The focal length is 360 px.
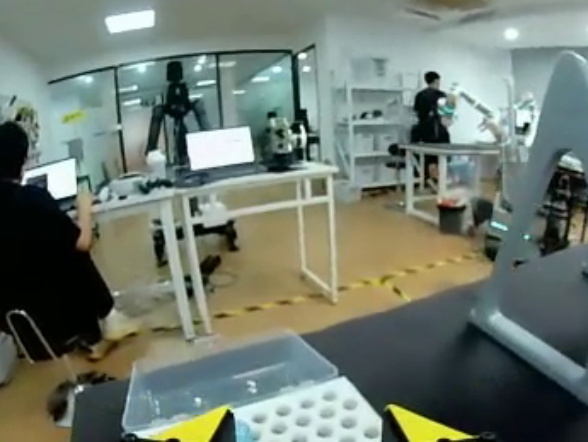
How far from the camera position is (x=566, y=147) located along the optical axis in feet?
0.714

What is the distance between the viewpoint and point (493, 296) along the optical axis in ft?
1.038

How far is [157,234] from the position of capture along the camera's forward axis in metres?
2.996

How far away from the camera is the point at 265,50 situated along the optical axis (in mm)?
5524

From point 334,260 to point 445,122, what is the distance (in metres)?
1.928

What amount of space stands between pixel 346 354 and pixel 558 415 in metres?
0.198

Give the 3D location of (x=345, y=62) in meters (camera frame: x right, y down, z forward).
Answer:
(0.664, -2.168, 4.548)

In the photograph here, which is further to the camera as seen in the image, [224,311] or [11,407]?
[224,311]

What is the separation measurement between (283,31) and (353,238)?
4.026 metres

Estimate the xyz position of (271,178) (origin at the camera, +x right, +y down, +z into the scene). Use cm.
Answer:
(-10.0, -19.5, 164.2)

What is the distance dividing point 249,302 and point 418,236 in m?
1.687

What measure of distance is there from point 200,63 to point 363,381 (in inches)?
232.48

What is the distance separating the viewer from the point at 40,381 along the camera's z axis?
135.0 cm

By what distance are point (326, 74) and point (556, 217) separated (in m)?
3.475

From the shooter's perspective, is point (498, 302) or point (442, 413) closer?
point (442, 413)

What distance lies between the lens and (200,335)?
1.746m

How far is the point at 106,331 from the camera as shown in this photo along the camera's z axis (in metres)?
1.584

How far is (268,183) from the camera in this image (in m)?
1.640

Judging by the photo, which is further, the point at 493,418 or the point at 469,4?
the point at 469,4

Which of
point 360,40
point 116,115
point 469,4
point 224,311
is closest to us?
point 224,311

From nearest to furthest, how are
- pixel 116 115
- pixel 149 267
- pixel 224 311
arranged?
pixel 224 311
pixel 149 267
pixel 116 115

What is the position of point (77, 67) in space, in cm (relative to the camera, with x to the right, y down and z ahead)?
(-330.6, -250.1, 452.0)

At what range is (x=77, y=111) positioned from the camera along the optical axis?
4.685m
